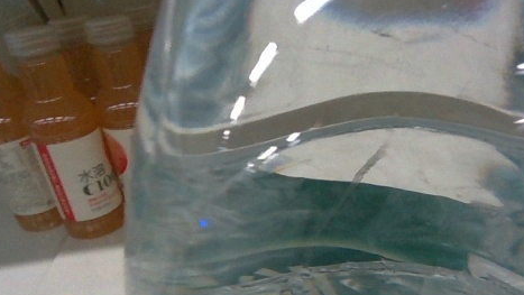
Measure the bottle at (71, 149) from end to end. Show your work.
Actual span ≈ 19.6 cm
Opposite edges: (31, 27), (100, 234)
Apparent span = √((100 - 31)² + (234 - 27)²) = 218 px
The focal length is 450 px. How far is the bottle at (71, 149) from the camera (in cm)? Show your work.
Distance = focal length × actual span / apparent span = 450 × 19.6 / 218 = 40.5 cm
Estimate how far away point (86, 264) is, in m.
0.41
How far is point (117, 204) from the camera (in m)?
0.45
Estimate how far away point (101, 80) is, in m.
0.40
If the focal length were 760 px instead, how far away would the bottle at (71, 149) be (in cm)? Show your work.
Distance = focal length × actual span / apparent span = 760 × 19.6 / 218 = 68.3 cm
